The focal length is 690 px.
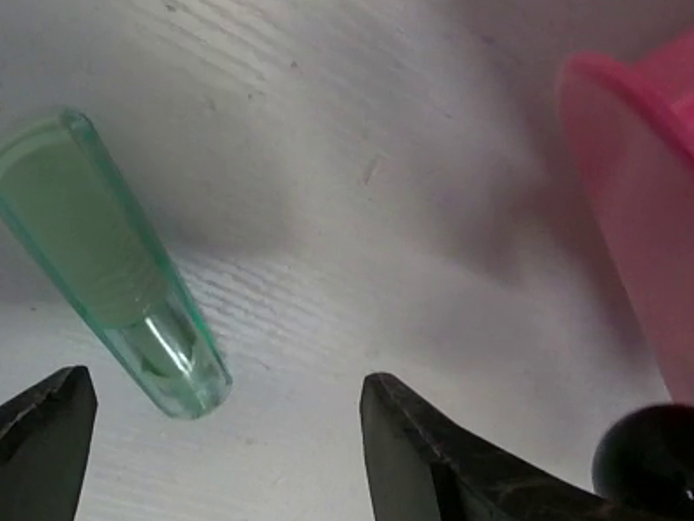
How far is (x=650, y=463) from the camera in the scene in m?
0.141

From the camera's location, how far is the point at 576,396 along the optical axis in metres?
0.235

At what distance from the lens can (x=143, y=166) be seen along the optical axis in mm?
157

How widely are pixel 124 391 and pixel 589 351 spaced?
0.144 metres

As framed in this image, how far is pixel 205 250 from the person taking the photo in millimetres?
170

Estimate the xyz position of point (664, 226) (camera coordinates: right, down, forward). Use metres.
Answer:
(0.052, -0.005, 0.122)

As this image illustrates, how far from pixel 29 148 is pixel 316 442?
0.390 ft

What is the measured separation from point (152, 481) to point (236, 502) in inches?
1.11

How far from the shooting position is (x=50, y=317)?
16.2cm

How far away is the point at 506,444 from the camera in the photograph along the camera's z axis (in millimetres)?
233

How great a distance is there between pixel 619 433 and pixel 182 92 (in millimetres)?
118

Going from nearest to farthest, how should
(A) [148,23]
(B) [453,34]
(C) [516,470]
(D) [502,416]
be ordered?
(C) [516,470]
(A) [148,23]
(B) [453,34]
(D) [502,416]

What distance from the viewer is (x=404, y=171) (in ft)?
0.594

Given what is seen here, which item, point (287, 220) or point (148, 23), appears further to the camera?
point (287, 220)

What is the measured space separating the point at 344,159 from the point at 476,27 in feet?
0.142

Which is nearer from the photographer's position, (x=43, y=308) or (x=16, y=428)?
(x=16, y=428)

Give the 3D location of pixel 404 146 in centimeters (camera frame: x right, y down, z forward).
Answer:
(1.4, -2.8, 17.9)

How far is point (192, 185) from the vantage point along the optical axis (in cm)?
16.3

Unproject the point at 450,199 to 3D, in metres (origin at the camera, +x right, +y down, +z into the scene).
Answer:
(0.026, -0.016, 0.189)

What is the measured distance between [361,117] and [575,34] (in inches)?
2.27

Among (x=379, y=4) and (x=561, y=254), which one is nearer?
(x=379, y=4)

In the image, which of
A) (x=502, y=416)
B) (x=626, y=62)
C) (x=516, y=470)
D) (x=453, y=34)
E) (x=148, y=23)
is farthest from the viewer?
(x=502, y=416)

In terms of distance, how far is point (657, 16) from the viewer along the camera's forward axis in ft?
0.622
